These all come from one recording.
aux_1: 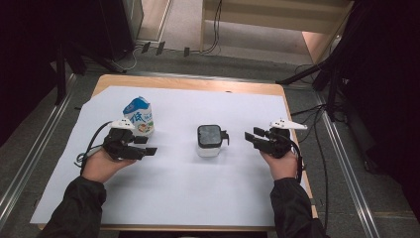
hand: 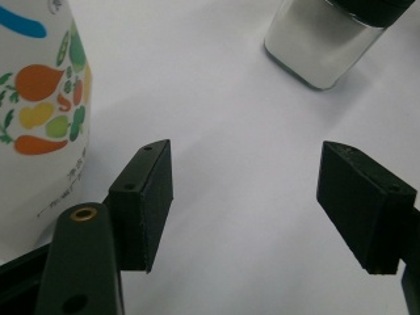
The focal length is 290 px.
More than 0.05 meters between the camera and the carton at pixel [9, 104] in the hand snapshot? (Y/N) Y
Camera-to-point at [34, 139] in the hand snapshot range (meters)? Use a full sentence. Looking through the camera, the point at [34, 139] in the hand snapshot is about 0.099 meters away.
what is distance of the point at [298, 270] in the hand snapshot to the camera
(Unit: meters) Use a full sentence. Along the camera's viewing axis, the point at [298, 270] in the hand snapshot is 0.156 meters out.
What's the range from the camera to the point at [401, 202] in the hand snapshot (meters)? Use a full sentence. The range from the camera to the point at [401, 202] in the hand snapshot is 0.071 meters.
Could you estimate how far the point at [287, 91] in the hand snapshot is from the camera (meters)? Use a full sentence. The range from the camera to the point at [287, 91] in the hand snapshot is 0.223 meters.
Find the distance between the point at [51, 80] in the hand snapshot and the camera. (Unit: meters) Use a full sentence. Along the camera's viewing axis, the point at [51, 80] in the hand snapshot is 0.095 meters out.
